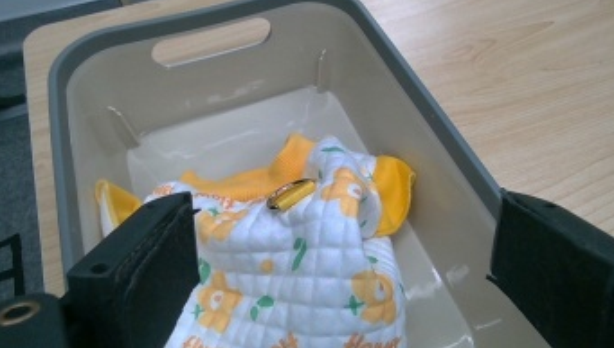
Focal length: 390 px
> Could you estimate how far the bin at pixel 425,128 is from the camera (metres)? Tell me briefly.
The depth is 0.218 m.
> Tell me if the small brass-coloured fastener at pixel 292,193 is nearer to the camera than 0.1 m.
No
> Find the depth of the cloth at pixel 301,291. (in metres) Tell me briefly.
I'd say 0.154 m.
> From the camera, how far is the spot at 580,206 (metres)? Tell me briefly.
The camera is 0.278 m from the spot at 580,206.
> How far into the scene is the spot at 357,136, counting from the camera (metres)? Tell me briefly.
0.304 m or so.
